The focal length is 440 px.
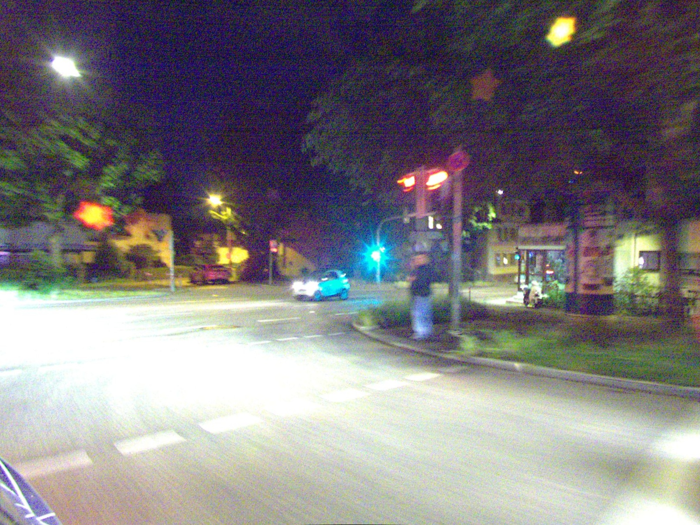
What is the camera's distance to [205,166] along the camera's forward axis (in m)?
41.4

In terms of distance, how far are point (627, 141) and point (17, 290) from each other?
893 inches

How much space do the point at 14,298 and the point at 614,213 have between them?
21.6m

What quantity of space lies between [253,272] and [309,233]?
1074cm

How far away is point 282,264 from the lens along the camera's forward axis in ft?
158

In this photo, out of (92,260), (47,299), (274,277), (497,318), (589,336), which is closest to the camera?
(589,336)

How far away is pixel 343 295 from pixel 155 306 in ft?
32.9

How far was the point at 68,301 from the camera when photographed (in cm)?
1747

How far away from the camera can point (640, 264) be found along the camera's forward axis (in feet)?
52.9

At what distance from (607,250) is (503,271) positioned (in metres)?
41.6

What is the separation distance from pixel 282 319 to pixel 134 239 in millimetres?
46403

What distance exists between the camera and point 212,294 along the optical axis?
22813mm

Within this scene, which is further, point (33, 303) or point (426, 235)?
point (426, 235)

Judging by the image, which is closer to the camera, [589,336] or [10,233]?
[589,336]

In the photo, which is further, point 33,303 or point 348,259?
point 348,259

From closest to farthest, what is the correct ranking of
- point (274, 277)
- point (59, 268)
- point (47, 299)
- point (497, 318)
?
point (497, 318), point (47, 299), point (59, 268), point (274, 277)

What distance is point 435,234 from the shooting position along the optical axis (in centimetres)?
4202

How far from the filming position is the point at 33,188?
19.1 m

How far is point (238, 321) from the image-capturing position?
12.0m

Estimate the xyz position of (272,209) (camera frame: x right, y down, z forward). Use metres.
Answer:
(-7.22, -4.82, 40.97)

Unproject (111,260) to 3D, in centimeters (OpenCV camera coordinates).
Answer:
(-1925, -19, 3546)

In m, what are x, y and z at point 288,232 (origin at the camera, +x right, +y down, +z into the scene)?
(-6.82, -3.27, 48.08)

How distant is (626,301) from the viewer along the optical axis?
15.6m
